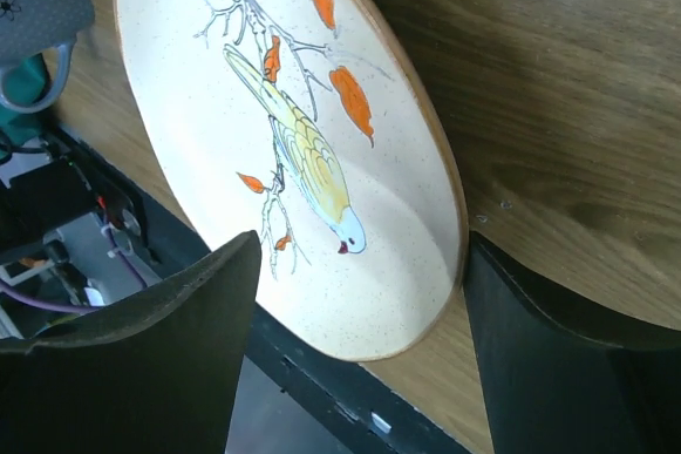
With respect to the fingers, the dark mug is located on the left.
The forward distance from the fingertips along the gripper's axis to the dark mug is 7 in.
